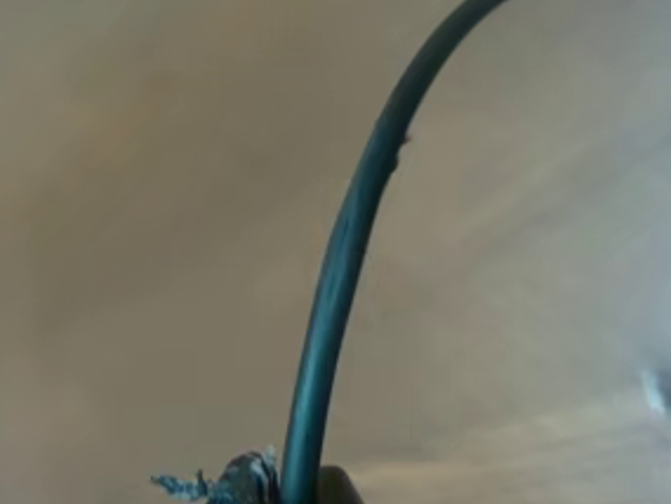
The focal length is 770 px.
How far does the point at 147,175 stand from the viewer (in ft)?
1.89

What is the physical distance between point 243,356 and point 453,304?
15.5 centimetres

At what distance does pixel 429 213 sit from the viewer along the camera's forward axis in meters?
0.41

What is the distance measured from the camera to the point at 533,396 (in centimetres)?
36.3

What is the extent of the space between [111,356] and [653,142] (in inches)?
16.12

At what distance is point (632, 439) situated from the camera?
333 millimetres

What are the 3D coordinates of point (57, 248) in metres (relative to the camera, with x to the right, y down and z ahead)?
(-0.238, -0.003, 0.645)

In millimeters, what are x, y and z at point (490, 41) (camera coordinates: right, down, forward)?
(81, -110, 399)

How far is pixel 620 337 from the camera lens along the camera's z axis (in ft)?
1.12

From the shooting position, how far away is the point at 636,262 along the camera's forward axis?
33.9cm

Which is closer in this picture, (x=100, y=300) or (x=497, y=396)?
(x=497, y=396)

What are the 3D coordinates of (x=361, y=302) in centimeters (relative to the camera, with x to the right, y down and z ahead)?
(1.4, 2.8, 43.3)

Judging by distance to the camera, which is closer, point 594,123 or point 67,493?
point 594,123

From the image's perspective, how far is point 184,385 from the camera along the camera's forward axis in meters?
0.52

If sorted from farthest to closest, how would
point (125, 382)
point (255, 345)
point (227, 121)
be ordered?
1. point (125, 382)
2. point (227, 121)
3. point (255, 345)

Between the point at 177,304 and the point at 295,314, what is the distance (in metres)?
0.11

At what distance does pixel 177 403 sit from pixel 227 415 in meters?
0.05

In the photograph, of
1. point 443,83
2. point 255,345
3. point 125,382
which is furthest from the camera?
point 125,382

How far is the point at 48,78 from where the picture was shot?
0.65 metres

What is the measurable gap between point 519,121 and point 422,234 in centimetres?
7.7

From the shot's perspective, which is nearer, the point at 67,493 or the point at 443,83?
the point at 443,83

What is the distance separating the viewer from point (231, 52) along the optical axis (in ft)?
1.74

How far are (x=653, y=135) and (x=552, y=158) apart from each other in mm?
47
